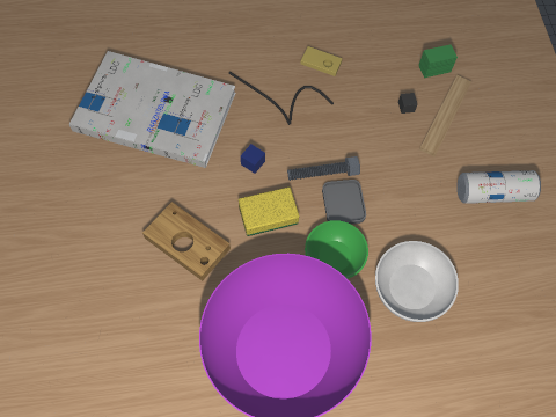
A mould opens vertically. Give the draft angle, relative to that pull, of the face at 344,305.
23 degrees
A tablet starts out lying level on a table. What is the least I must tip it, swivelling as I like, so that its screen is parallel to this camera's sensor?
25 degrees
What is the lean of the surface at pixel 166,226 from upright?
90 degrees
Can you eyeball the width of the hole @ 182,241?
1.4 inches
